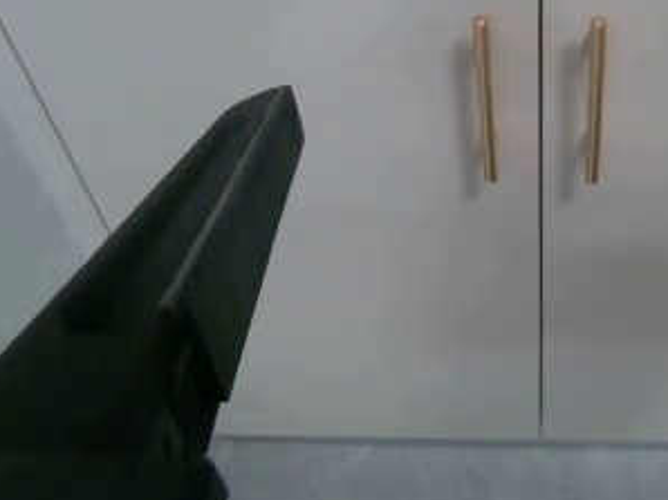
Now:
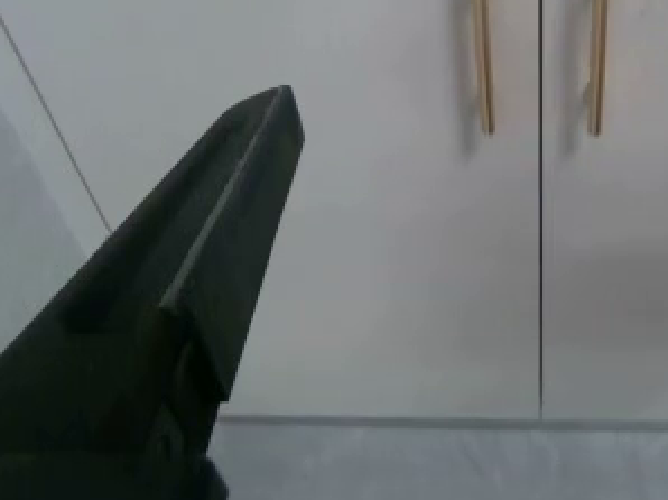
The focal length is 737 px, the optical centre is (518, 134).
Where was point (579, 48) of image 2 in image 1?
[577, 101]
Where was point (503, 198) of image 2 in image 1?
[504, 236]
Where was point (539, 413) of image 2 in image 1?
[538, 432]
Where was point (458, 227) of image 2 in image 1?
[461, 263]
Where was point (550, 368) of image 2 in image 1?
[550, 392]
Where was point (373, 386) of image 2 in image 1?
[378, 408]
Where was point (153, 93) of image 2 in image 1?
[170, 140]
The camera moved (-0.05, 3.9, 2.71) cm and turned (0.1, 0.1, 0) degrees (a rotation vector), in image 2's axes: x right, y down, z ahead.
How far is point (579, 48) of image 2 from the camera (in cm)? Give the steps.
Same point in image 1: (577, 101)
Lens distortion: small
Corrected for the turn = (577, 101) rotated by (-0.1, -0.1, 0) degrees = (576, 102)
Shift in y = 102 − 48 = 54 px
Pixels from centre = 102 − 134 = -32 px
Depth = (focal length × move down − pixels from centre × move ahead) ÷ shift = (737 × 3.9 − (-32) × 2.71) ÷ 54 = (2874.3 − (-86.72)) ÷ 54 = 2961.02 ÷ 54 = 54.8 cm
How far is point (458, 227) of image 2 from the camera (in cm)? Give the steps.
Same point in image 1: (461, 263)
Lens distortion: small
Corrected for the turn = (461, 263) rotated by (-0.1, -0.1, 0) degrees = (460, 264)
Shift in y = 264 − 227 = 37 px
Pixels from centre = 264 − 134 = 130 px
Depth = (focal length × move down − pixels from centre × move ahead) ÷ shift = (737 × 3.9 − 130 × 2.71) ÷ 37 = (2874.3 − 352.3) ÷ 37 = 2522 ÷ 37 = 68.2 cm
